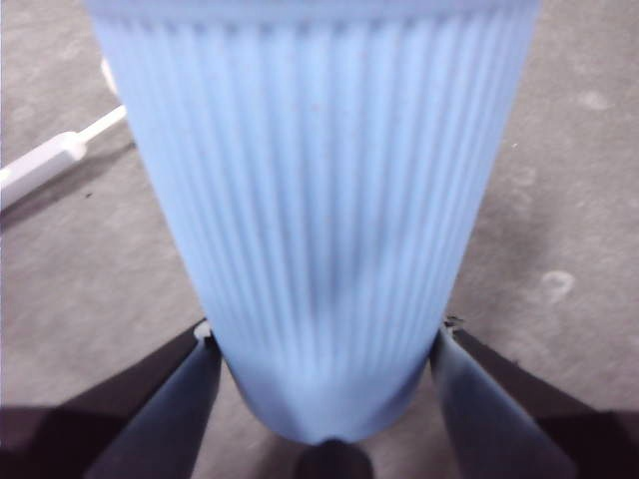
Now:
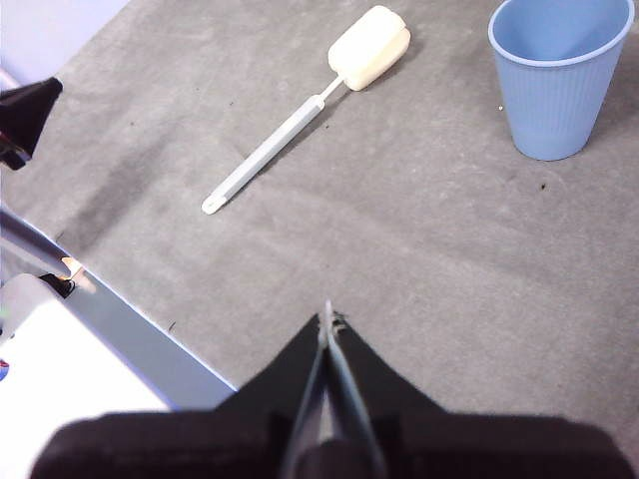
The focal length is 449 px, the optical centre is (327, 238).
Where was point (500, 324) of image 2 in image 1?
out of view
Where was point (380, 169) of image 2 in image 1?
[184, 294]
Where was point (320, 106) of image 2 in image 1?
[76, 153]
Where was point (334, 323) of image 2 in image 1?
on the gripper
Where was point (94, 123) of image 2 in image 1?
out of view
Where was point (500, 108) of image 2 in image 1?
hidden
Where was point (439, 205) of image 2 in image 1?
hidden
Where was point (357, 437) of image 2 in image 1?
on the gripper
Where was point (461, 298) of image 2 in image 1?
out of view
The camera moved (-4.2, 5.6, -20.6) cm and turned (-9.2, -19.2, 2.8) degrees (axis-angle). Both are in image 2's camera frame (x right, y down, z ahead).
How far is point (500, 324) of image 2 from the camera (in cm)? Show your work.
Match in image 1: out of view, so can't triangulate
Depth by eye ≈ 30.6 cm
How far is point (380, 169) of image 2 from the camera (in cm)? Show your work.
Match in image 1: (184, 294)
Lens distortion: small
Corrected for the turn = (184, 294) rotated by (9.2, 19.2, -2.8) degrees = (341, 223)
Parallax in y = 223 − 169 = 54 px
Pixels from centre = 223 − 238 = -15 px
Depth = (focal length × move down − pixels from centre × move ahead) / parallax = (449 × 5.6 − (-15) × (-20.6)) / 54 = (2514.4 − 309) / 54 = 2205.4 / 54 = 40.8 cm
